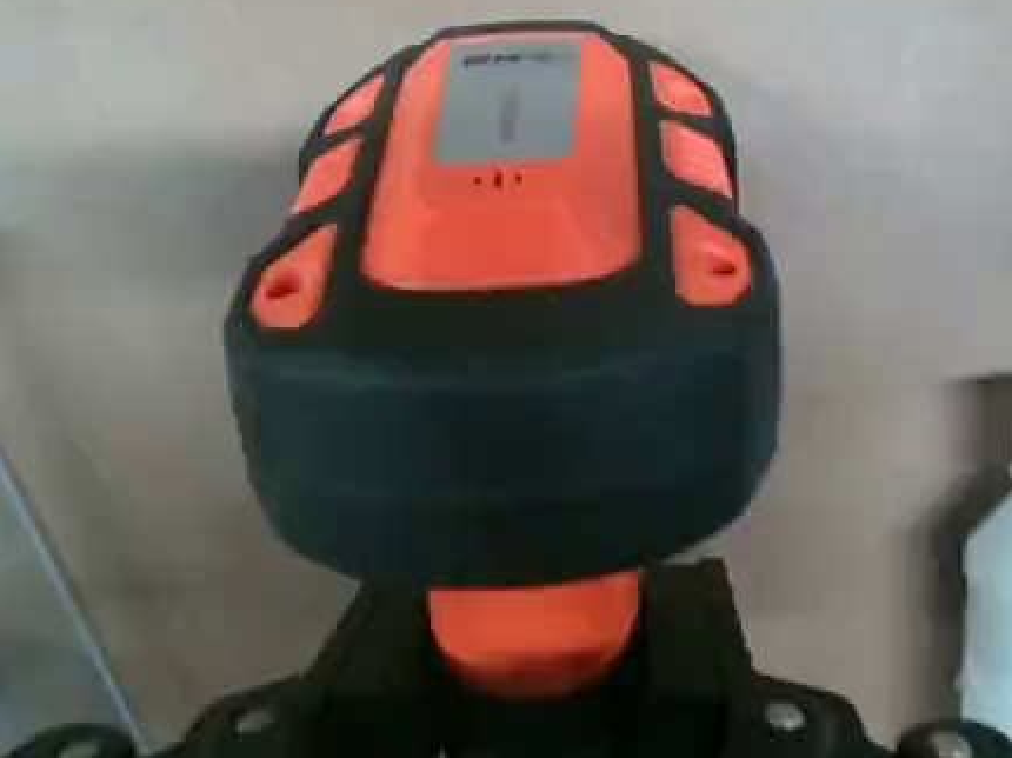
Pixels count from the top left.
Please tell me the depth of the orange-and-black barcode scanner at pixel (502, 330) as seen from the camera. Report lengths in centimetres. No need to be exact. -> It's about 8 centimetres away.
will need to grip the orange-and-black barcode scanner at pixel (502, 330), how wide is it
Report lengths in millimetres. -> Roughly 50 millimetres.
